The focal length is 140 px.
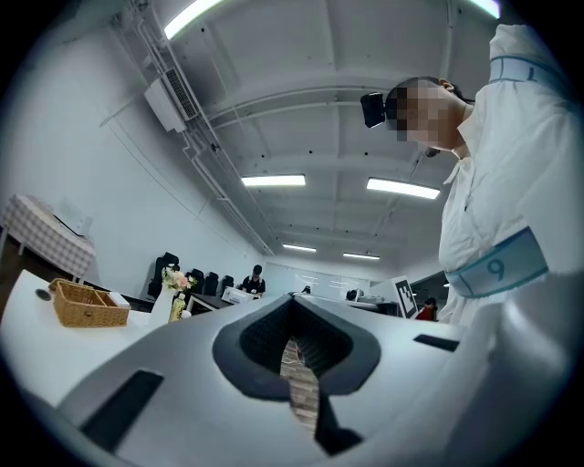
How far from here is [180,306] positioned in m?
0.582

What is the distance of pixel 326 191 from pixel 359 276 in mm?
3707

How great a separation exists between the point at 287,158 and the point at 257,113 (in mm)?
1097

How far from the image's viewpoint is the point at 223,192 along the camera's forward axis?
2.801m

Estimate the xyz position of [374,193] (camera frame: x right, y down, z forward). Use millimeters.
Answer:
(2019, -907, 3015)

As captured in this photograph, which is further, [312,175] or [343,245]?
[343,245]

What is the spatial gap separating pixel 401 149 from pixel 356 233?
3.326 metres

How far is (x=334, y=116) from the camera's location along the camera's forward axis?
5.792 ft

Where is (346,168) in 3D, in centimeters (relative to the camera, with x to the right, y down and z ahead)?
(111.2, -127.9, 256.7)

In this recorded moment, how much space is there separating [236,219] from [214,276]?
5.588ft

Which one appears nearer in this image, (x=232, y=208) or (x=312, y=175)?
(x=312, y=175)

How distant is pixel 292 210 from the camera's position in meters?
4.494

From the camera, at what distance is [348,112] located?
5.446 ft

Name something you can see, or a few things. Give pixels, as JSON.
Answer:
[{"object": "basket", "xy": [88, 304]}]

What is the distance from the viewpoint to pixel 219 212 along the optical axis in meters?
3.495

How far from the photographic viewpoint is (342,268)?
208.85 inches

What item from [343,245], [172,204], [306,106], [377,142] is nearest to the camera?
[306,106]

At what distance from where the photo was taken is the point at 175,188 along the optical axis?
222.3cm
